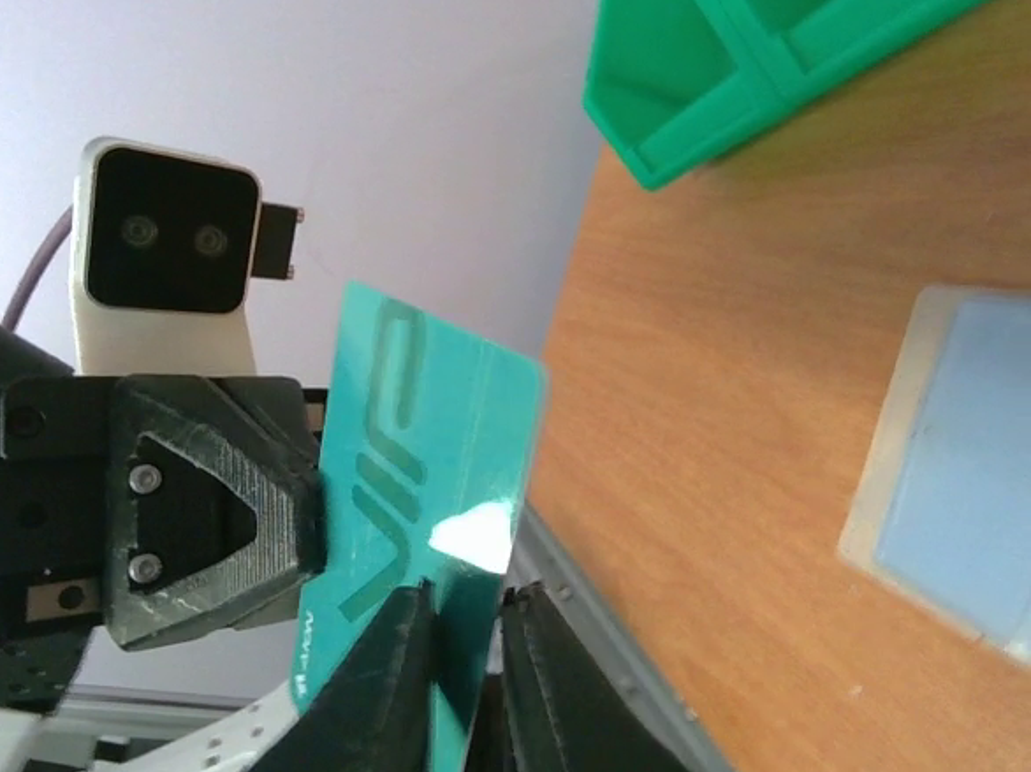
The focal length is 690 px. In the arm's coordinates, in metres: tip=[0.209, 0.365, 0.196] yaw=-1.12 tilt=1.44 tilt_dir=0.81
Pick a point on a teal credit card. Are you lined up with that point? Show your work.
Teal credit card: pixel (435, 408)
Where the gripper would land, going straight down: (467, 623)
Error right in the image ≈ 0.015 m (measured parallel to the ground, though from here the point appears left of the landing spot)
Error up in the image ≈ 0.024 m
Image right, in the arm's axes = (cos(yaw), sin(yaw)) = (cos(-1.12), sin(-1.12)) = (0.436, -0.900)
Image up, in the arm's axes = (-sin(yaw), cos(yaw)) = (0.900, 0.436)
Move = error right × image right + error up × image up = 0.015 × (0.436, -0.900) + 0.024 × (0.900, 0.436) = (0.028, -0.003) m
Goal = tip + move = (0.209, 0.365) + (0.028, -0.003) = (0.237, 0.362) m
Length of the move = √(0.028² + (-0.003)²) = 0.028 m
Lined up (within 0.02 m)? 0.028 ≥ 0.02, so no
